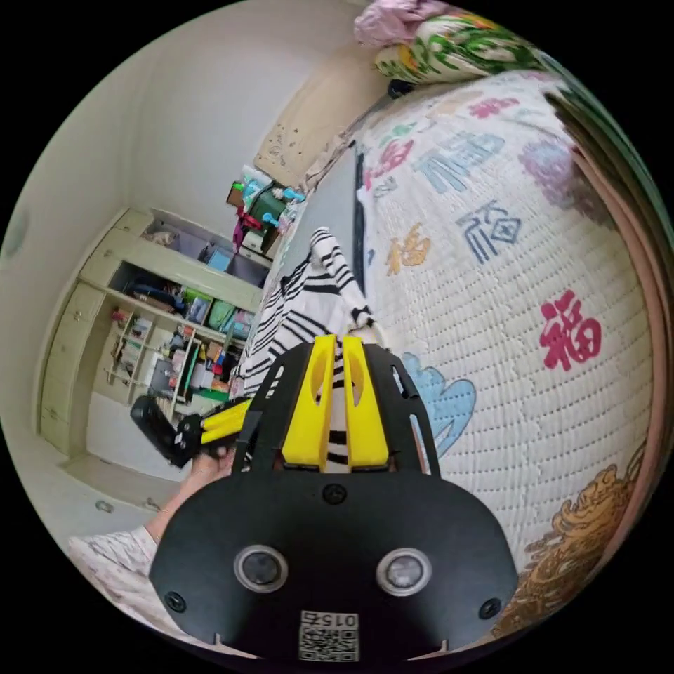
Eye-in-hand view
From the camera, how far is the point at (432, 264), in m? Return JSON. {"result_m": 0.248}
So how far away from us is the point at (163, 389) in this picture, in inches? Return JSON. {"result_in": 89.0}
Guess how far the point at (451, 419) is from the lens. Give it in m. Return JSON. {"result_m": 0.174}
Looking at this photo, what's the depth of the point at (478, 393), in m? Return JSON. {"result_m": 0.160}
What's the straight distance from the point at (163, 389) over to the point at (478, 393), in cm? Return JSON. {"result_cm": 346.9}
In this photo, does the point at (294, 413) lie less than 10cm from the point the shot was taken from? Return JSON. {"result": true}
